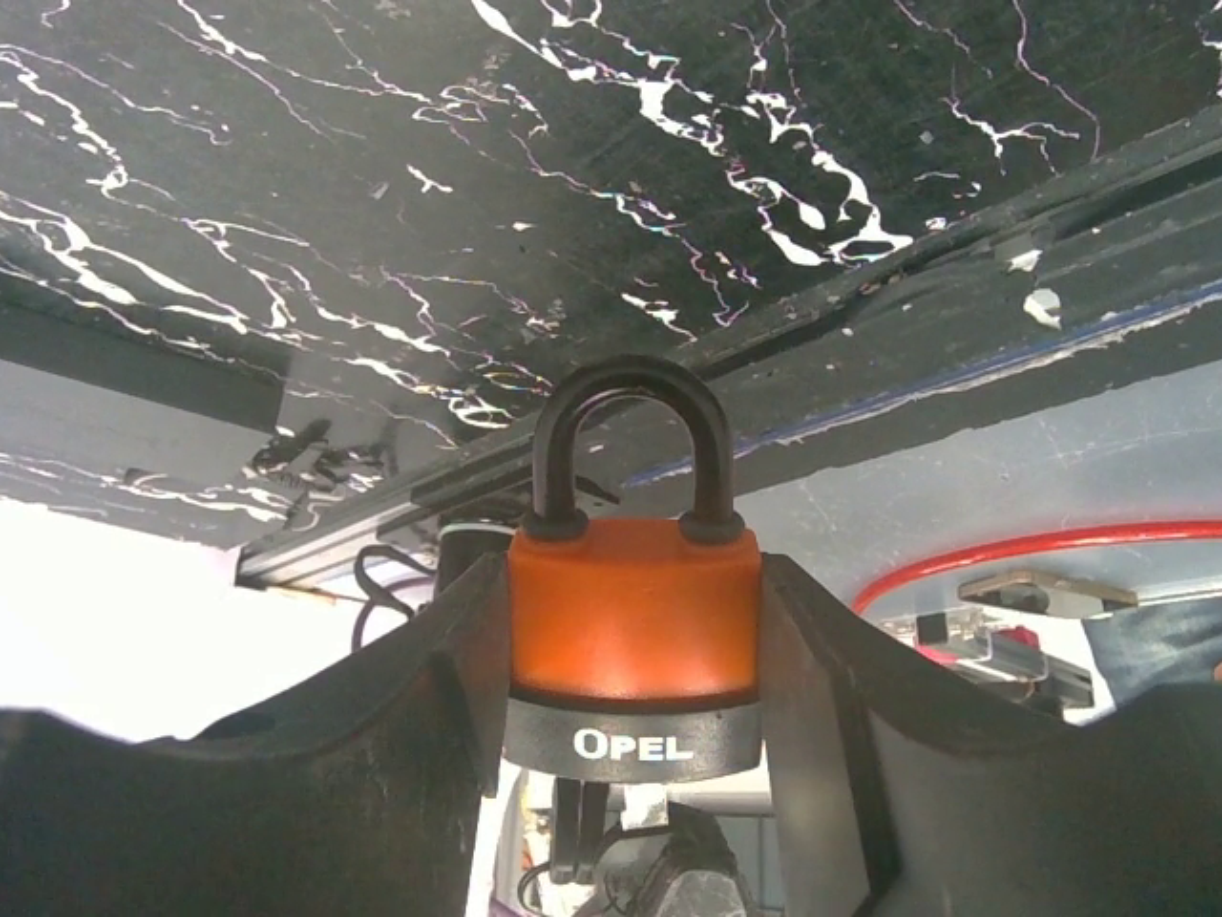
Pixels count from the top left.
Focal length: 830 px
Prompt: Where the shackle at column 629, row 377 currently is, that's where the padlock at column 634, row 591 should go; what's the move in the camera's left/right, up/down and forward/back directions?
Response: 0.001 m to the left, 0.034 m up, 0.000 m forward

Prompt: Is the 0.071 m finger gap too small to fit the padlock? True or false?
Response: false

